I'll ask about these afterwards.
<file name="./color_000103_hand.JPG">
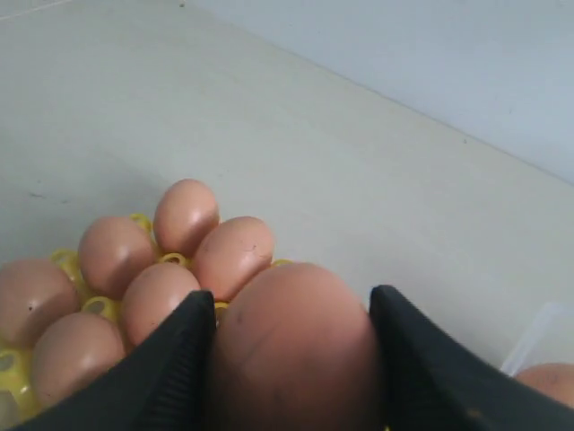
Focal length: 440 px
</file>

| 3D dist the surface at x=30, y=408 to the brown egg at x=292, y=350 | 19.2 centimeters |
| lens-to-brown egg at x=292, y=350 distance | 8.7 centimeters |
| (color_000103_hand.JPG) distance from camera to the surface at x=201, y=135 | 43.9 centimeters |
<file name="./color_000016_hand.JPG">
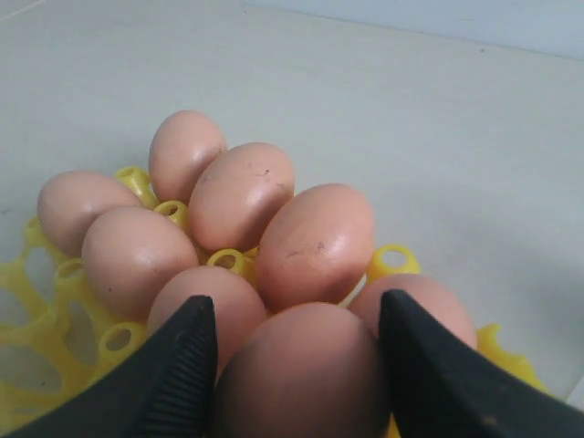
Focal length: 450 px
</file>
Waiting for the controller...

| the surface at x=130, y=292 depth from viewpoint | 17.1 centimeters |
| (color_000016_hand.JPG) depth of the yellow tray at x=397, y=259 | 18.6 centimeters |
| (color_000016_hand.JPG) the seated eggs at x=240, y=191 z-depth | 19.0 centimeters |
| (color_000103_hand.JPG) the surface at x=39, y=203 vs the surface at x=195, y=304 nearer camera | the surface at x=195, y=304 |
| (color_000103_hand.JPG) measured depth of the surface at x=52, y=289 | 23.3 centimeters |
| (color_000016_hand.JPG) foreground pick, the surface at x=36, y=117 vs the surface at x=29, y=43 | the surface at x=36, y=117 |
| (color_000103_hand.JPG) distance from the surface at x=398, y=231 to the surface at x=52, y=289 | 25.1 centimeters |
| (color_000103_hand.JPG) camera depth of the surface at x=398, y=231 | 36.3 centimeters |
